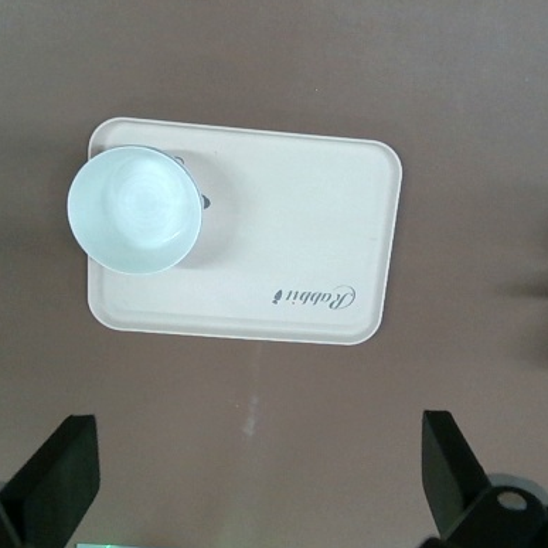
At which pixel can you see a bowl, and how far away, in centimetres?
(135, 211), 53.3 centimeters

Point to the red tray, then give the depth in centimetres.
No red tray visible.

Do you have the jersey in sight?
No.

